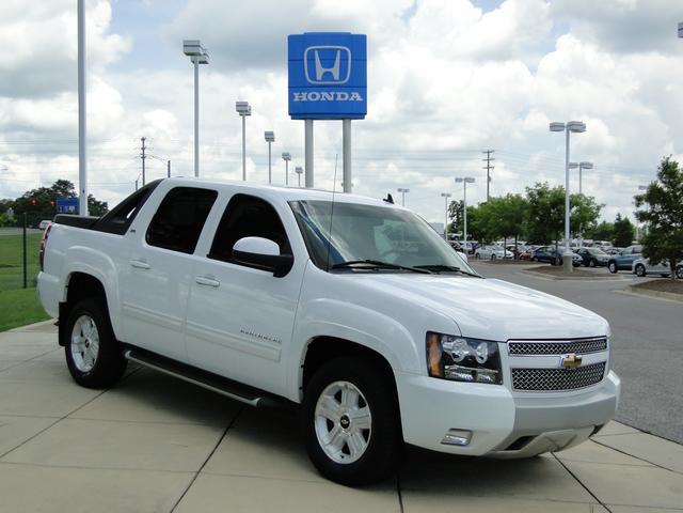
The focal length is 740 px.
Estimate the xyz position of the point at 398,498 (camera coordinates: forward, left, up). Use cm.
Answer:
(454, -35, -149)

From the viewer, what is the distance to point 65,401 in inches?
256

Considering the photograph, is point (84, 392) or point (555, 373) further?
point (84, 392)

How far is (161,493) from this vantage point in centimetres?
438

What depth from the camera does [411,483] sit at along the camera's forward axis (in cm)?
483

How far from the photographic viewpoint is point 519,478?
5141mm

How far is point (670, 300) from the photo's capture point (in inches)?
888

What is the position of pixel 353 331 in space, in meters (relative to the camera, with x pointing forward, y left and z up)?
(4.58, -0.08, -0.47)

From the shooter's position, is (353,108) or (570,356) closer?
(570,356)

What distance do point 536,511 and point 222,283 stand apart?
106 inches

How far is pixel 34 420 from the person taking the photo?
19.3 feet

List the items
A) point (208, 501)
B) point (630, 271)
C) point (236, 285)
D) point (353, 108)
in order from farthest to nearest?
point (630, 271) → point (353, 108) → point (236, 285) → point (208, 501)

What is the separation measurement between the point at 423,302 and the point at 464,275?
4.35 feet

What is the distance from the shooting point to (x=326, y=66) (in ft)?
74.7

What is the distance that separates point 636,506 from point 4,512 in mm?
3795

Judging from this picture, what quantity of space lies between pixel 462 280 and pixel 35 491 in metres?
3.09

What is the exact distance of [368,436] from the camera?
4559 millimetres

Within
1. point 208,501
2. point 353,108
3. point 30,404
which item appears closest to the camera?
point 208,501

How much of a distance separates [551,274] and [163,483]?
34.8m

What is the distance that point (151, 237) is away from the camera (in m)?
6.42

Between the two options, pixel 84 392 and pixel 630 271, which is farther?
pixel 630 271

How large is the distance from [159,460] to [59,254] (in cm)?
312

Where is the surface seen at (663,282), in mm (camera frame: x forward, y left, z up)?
(26234, -11455, -931)
